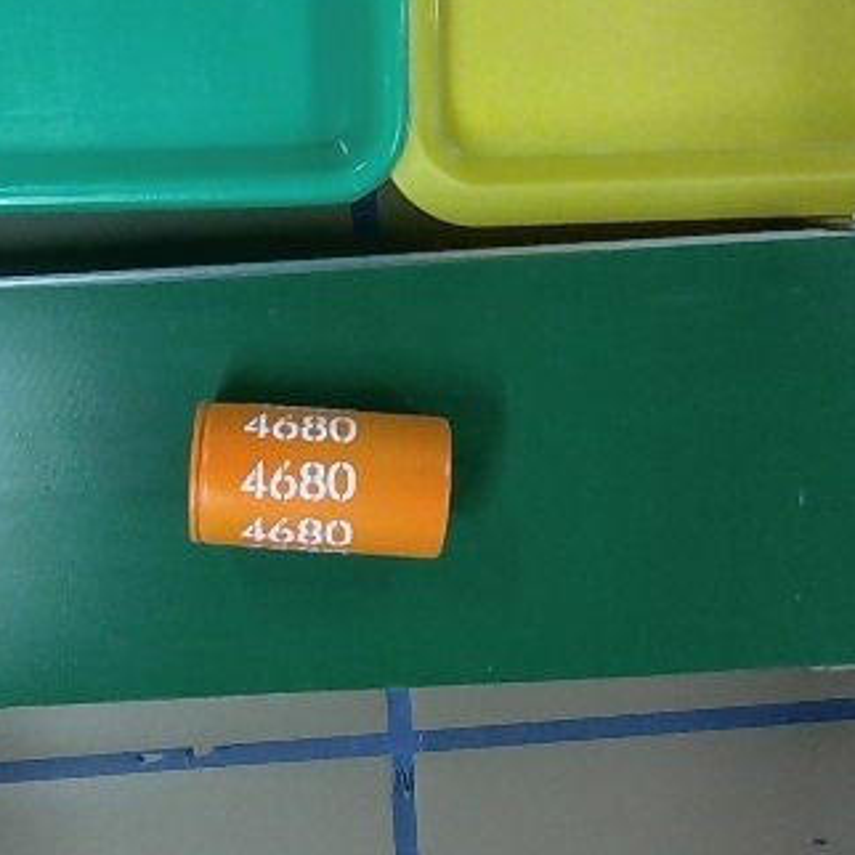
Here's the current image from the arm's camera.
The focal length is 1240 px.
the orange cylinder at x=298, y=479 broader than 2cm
yes

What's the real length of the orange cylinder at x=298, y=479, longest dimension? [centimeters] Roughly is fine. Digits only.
8

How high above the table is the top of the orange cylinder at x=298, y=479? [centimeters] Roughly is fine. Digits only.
10

